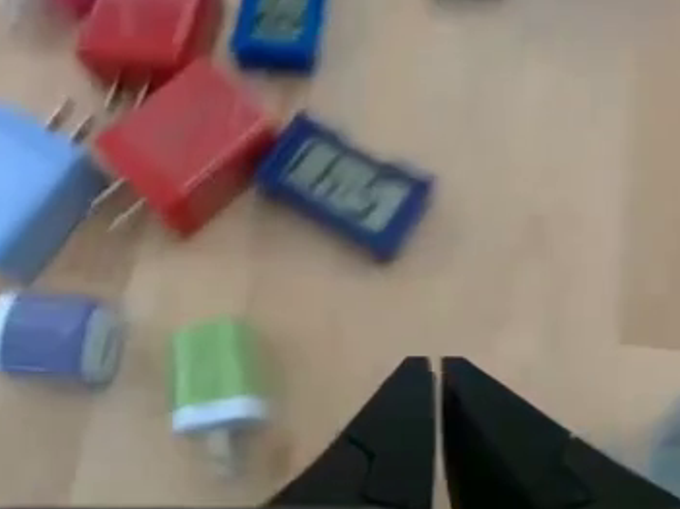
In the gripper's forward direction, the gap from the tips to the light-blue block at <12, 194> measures 12.4 centimeters.
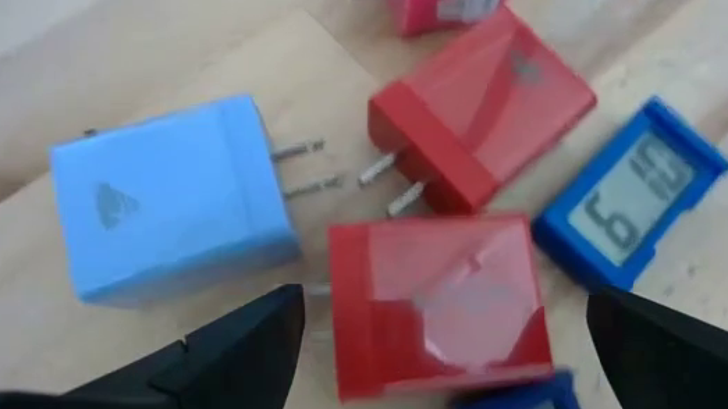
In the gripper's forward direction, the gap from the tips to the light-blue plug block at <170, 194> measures 1.3 centimeters.
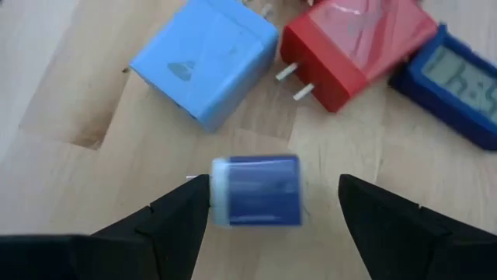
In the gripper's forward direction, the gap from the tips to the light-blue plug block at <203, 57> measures 1.6 centimeters.
